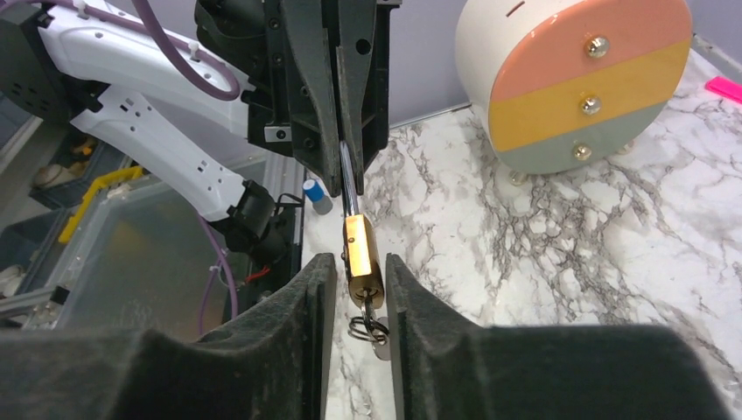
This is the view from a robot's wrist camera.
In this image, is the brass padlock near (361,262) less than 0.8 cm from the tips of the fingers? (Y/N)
N.

